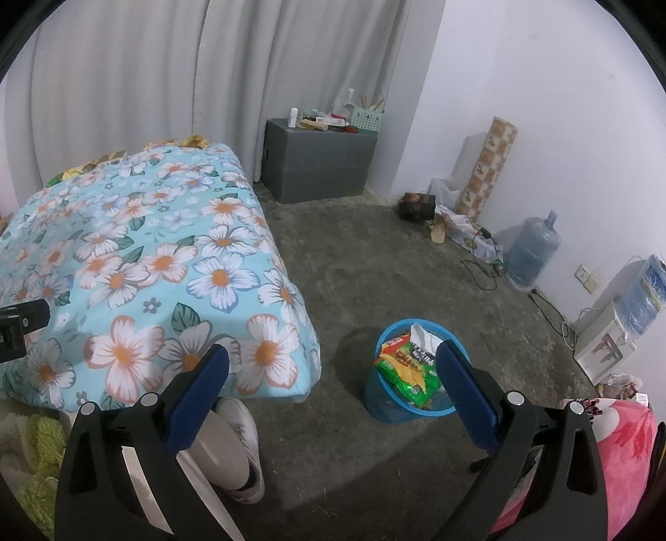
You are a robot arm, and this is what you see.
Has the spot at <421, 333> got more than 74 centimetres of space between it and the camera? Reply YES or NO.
NO
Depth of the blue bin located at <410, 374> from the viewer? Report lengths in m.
0.471 metres
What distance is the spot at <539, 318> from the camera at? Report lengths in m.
1.032 metres
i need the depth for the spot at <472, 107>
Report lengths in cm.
125.4 centimetres
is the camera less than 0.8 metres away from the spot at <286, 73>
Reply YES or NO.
NO
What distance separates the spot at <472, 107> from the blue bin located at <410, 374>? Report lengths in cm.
173.4 centimetres
